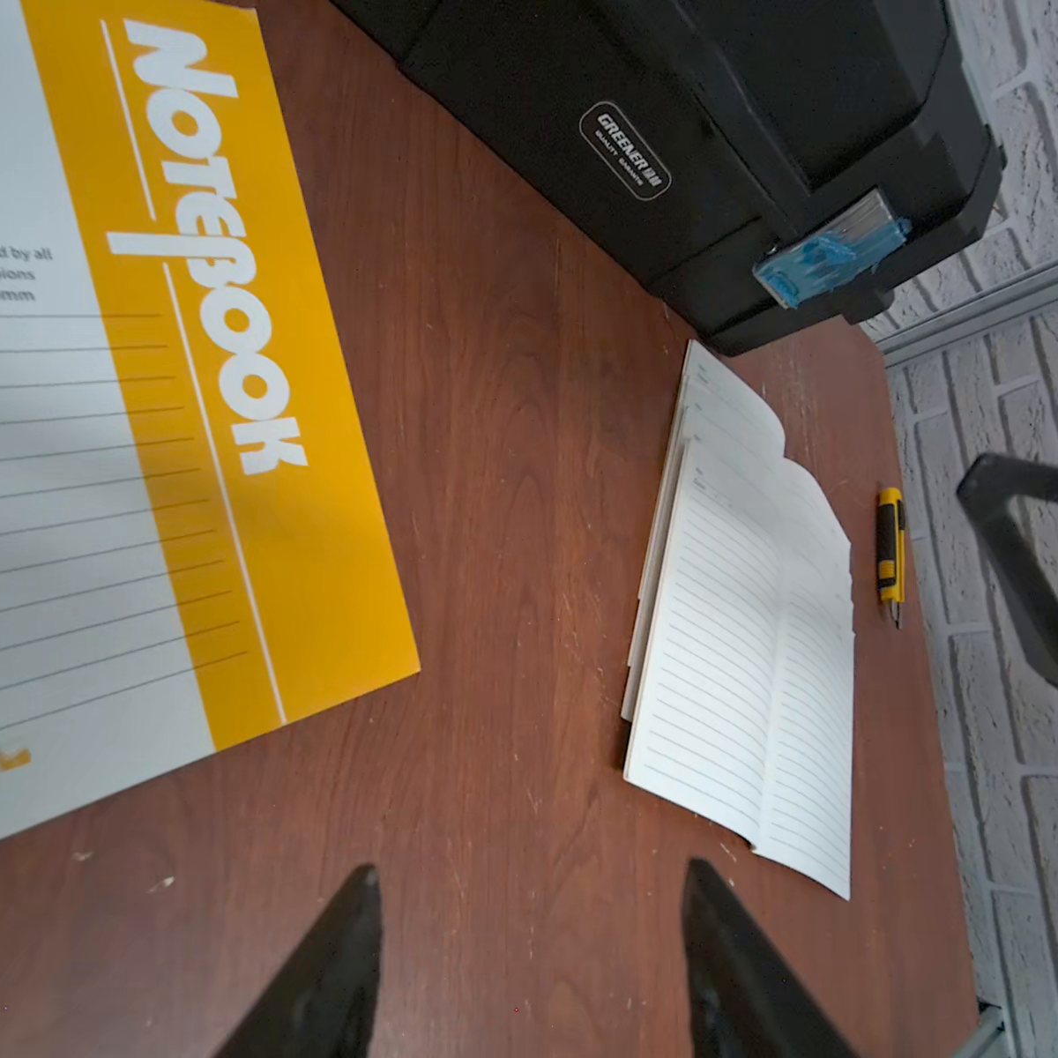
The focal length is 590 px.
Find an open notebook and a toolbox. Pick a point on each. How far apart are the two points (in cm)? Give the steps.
Open notebook: pixel (750, 623), depth ≈ 39.5 cm
Toolbox: pixel (710, 137), depth ≈ 28.7 cm
Difference across the image ≈ 24.1 cm
Depth difference = 39.5 - 28.7 = 10.8 cm
Total distance = sqrt(difference across the image^2 + depth difference^2) = sqrt(24.1^2 + 10.8^2) = 26.4 cm
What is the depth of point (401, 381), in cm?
25.2
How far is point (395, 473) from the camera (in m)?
0.241
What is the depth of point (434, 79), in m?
0.282
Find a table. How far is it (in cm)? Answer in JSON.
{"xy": [511, 515], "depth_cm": 28.2}
